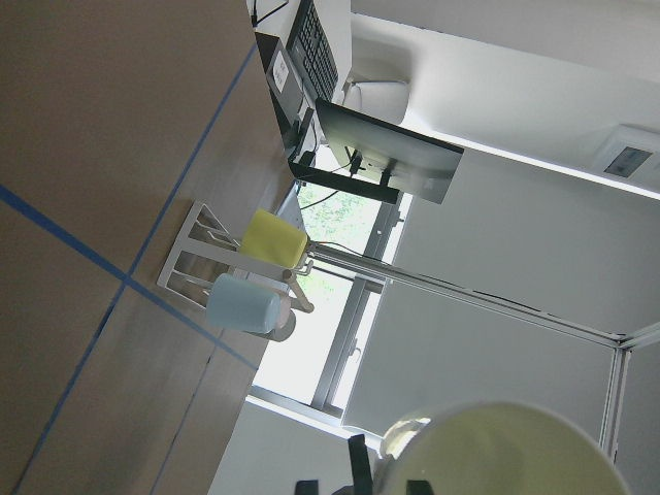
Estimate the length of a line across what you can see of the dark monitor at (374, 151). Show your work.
True size ≈ 31.2 cm
Edge pixels: (324, 134), (452, 177)
Apparent size = √((452 - 324)² + (177 - 134)²) = 135 px
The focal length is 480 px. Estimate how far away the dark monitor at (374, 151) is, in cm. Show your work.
Depth = focal length · true size / apparent size = 480 · 31.2 / 135 = 110.9 cm
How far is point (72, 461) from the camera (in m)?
0.591
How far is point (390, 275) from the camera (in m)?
1.385
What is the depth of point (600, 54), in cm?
202.1
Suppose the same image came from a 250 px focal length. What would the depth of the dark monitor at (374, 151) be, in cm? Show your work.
Depth = focal length · true size / apparent size = 250 · 31.2 / 135 = 57.8 cm
